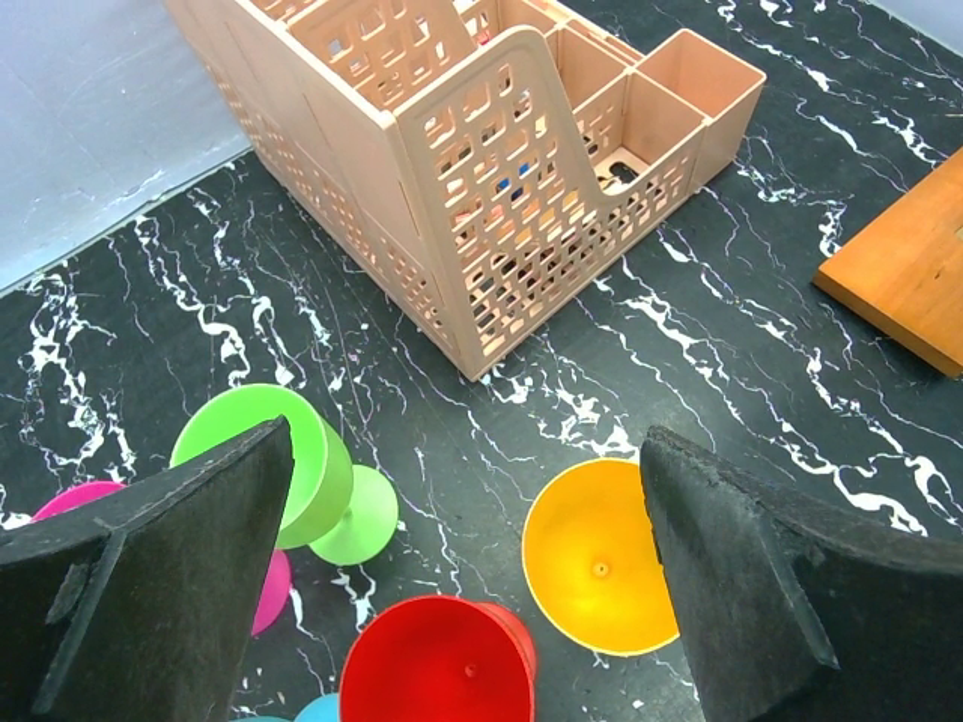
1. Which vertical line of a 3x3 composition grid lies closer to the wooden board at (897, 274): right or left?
right
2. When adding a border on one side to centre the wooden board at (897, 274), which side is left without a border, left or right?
left
